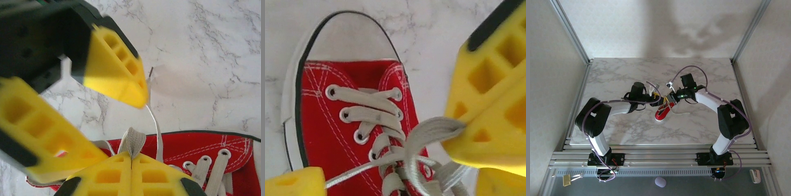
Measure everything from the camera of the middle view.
Operator: Give me the depth of the spot at pixel (341, 91).
[A] 16.8 centimeters
[B] 36.0 centimeters
Robot: A
Operator: Give me the depth of the spot at pixel (291, 178).
[A] 16.9 centimeters
[B] 8.3 centimeters
Robot: B
Operator: Give me the depth of the spot at pixel (433, 137).
[A] 16.8 centimeters
[B] 8.8 centimeters
Robot: B
Operator: Give me the depth of the spot at pixel (485, 135).
[A] 4.2 centimeters
[B] 8.8 centimeters
[C] 18.3 centimeters
[D] 2.0 centimeters
Robot: B
Operator: Give me the depth of the spot at pixel (447, 35).
[A] 32.1 centimeters
[B] 57.6 centimeters
Robot: A
Operator: Give me the depth of the spot at pixel (304, 111).
[A] 32.2 centimeters
[B] 16.1 centimeters
Robot: B
Operator: camera to the spot at pixel (451, 122) distance pls
[A] 9.0 centimeters
[B] 17.1 centimeters
Robot: A
Operator: How far is the spot at pixel (291, 178) from the spot at pixel (341, 91)?
[A] 4.2 centimeters
[B] 9.0 centimeters
[C] 19.3 centimeters
[D] 2.0 centimeters
Robot: B
